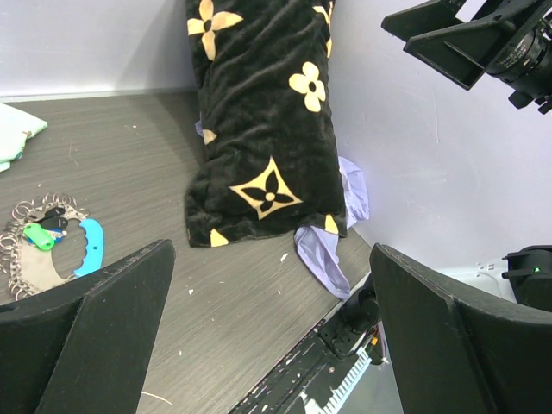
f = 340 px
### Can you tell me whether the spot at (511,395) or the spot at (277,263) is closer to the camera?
spot at (511,395)

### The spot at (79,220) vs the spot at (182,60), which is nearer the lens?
spot at (79,220)

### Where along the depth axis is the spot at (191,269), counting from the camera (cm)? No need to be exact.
63

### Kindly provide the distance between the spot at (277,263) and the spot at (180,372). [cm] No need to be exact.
30

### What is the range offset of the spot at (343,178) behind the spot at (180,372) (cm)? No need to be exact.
40

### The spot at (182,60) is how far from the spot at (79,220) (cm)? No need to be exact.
55

